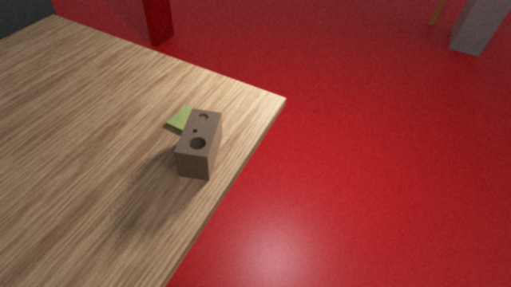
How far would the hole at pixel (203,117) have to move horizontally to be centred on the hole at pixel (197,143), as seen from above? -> 7.4 centimeters.
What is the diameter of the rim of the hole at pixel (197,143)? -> 3.3 centimeters.
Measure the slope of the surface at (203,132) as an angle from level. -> 0 degrees.
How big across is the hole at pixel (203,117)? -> 2.3 centimeters.
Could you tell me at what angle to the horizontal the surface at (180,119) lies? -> 0 degrees.
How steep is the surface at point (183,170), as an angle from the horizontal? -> 90 degrees.
